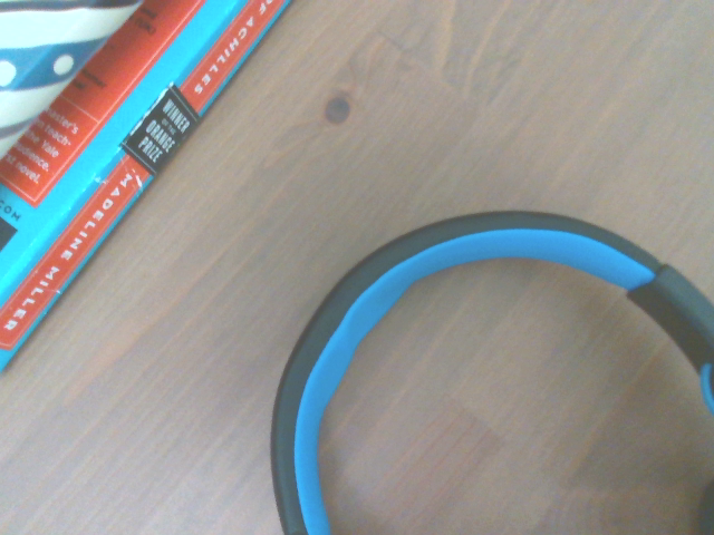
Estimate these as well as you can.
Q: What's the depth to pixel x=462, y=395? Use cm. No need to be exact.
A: 21 cm
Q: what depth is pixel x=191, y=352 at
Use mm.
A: 210 mm
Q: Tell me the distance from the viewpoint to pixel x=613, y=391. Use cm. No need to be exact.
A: 21 cm
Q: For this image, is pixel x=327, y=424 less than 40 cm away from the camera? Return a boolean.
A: True
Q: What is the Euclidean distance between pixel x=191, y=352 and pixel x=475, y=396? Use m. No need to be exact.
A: 0.09 m
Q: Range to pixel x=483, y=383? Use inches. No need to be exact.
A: 8 in
